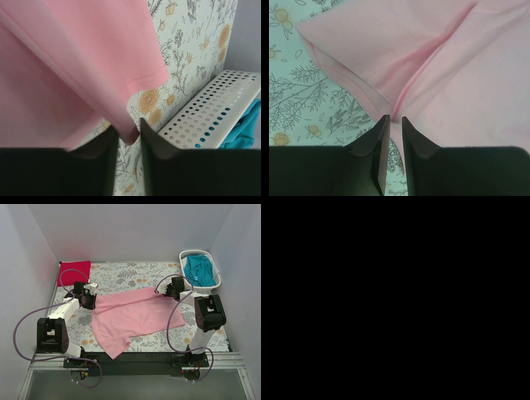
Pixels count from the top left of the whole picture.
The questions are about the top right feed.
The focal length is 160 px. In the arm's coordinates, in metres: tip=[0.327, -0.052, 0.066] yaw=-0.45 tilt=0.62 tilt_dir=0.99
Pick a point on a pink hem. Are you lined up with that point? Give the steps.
Pink hem: at (347, 78)
Where the gripper would land if lowered vertically: (391, 104)
Error right in the picture ≈ -0.051 m
Error up in the picture ≈ 0.032 m
Picture right, in the arm's axes = (cos(yaw), sin(yaw)) = (cos(-0.45), sin(-0.45)) = (0.900, -0.435)
Picture up, in the arm's axes = (-sin(yaw), cos(yaw)) = (0.435, 0.900)
Move = error right * picture right + error up * picture up = -0.051 * (0.900, -0.435) + 0.032 * (0.435, 0.900) = (-0.032, 0.051) m
Target = tip + move = (0.327, -0.052) + (-0.032, 0.051) = (0.295, -0.001) m
Length of the move = sqrt((-0.032)^2 + 0.051^2) = 0.060 m
Lined up (within 0.02 m)? 0.060 >= 0.02, so no
